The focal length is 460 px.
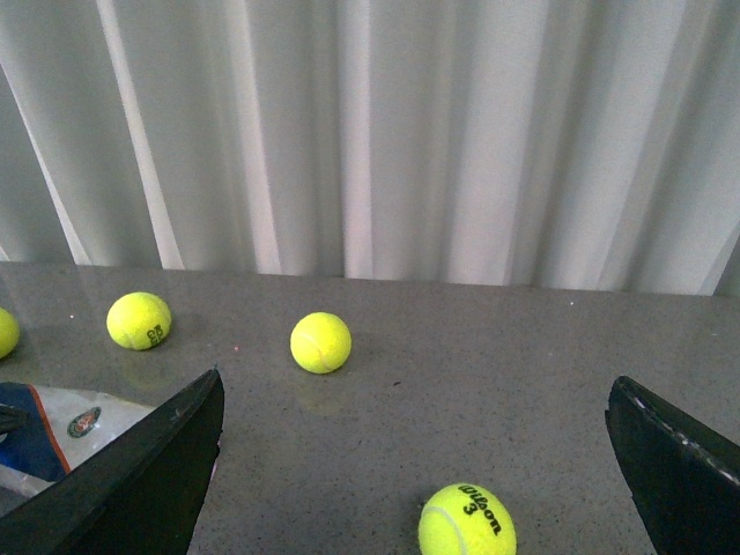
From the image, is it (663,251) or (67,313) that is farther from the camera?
(663,251)

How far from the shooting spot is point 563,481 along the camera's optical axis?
397 mm

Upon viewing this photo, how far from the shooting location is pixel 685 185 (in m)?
0.623

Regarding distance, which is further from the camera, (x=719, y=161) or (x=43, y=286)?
(x=43, y=286)

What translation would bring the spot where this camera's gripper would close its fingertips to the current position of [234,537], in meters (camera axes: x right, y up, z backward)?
(-0.112, -0.172, -0.250)

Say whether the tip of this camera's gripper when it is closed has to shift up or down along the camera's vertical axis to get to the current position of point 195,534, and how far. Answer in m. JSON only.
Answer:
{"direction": "down", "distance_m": 0.171}

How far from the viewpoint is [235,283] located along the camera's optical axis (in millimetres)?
697

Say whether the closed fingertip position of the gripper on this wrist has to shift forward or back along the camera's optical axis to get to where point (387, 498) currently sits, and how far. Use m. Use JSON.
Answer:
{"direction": "forward", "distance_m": 0.281}

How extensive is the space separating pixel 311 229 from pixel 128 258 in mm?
318

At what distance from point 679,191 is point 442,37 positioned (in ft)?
1.276

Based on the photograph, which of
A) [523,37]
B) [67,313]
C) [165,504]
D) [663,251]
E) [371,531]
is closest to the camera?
[165,504]

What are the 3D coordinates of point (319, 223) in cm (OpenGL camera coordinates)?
(-7.6, 8.9, -69.0)

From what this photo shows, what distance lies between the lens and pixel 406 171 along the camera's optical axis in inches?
24.50

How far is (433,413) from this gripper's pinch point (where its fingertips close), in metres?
0.387

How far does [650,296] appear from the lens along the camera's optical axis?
0.678 meters

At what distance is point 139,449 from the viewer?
0.073 metres

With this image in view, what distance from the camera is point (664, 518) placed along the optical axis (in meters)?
0.082

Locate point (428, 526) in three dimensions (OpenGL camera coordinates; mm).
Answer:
(40, -167, -313)

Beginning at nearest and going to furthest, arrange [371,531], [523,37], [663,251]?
[371,531] → [523,37] → [663,251]

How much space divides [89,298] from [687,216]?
0.854 metres

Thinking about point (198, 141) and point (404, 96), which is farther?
point (198, 141)

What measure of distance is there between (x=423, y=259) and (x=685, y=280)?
38.8cm

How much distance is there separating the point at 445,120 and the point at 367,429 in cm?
39.5

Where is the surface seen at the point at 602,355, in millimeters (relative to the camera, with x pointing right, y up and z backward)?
(282, -88, -556)

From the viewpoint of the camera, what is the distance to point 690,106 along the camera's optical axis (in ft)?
1.888

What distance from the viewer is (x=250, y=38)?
1.740 feet

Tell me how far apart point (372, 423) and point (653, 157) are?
500mm
